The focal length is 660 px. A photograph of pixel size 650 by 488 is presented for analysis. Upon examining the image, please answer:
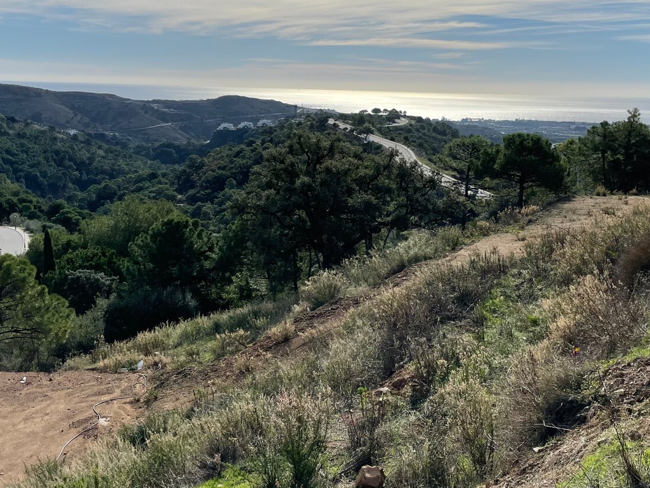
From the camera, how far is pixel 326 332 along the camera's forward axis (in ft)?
38.4

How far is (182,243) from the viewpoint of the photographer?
27.1 meters

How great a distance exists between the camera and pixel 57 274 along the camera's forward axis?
116ft

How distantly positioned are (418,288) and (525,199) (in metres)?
15.8

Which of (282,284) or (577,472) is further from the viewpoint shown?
(282,284)

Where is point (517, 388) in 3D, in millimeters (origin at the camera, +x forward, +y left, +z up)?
(5554, -1660, -1241)

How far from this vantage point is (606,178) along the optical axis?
30.3 m

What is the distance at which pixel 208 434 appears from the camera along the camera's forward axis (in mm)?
7035

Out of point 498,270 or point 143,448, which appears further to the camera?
point 498,270

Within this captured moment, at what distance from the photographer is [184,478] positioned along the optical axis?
6.29 meters

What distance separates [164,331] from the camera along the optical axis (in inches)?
701

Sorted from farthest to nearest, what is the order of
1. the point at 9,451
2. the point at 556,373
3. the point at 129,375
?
the point at 129,375 → the point at 9,451 → the point at 556,373

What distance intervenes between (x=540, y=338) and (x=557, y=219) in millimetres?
10914

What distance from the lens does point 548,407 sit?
5237mm

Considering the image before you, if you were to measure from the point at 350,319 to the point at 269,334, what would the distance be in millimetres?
2477

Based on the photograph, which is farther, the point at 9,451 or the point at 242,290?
the point at 242,290

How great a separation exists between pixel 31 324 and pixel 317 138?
11.2 metres

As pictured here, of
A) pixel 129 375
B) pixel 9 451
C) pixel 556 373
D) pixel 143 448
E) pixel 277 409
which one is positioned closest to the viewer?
pixel 556 373

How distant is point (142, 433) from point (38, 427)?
327 centimetres

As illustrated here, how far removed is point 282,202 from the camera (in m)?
23.2

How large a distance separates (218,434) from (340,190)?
17061 millimetres

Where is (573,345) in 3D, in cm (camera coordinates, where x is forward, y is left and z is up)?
(636, -247, -100)

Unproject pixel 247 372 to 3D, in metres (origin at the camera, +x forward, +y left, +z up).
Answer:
(11.30, 1.29, -2.16)
